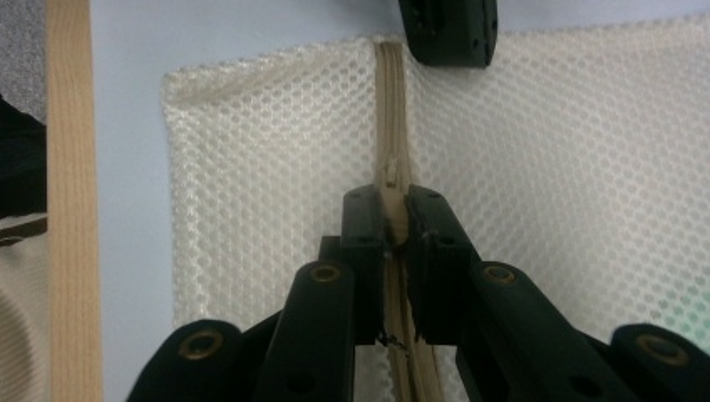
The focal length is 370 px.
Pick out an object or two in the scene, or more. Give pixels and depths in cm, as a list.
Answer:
- beige zipper (391, 126): 11.7 cm
- zipper slider (394, 180): 10.0 cm

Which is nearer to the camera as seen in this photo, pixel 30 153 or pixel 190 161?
pixel 190 161

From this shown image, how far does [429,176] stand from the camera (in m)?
0.12

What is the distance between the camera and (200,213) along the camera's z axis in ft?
0.38

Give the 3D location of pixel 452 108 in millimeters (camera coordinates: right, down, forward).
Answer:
(34, -32, 127)

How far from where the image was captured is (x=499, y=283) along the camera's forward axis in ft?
0.22

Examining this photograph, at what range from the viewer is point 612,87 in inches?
5.14

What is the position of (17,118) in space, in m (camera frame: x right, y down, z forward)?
(-0.284, -0.070, 0.305)

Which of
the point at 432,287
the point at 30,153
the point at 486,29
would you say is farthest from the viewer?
the point at 30,153

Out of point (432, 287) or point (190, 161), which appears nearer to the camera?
point (432, 287)

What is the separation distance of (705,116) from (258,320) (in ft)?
0.55

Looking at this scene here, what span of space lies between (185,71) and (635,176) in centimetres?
15.9

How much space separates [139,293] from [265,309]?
0.132 feet

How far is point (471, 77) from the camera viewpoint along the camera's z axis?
0.426 ft

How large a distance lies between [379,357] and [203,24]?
0.12m

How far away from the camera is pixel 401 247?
9.1 cm

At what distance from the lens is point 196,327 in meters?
0.06

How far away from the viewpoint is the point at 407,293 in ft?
0.28
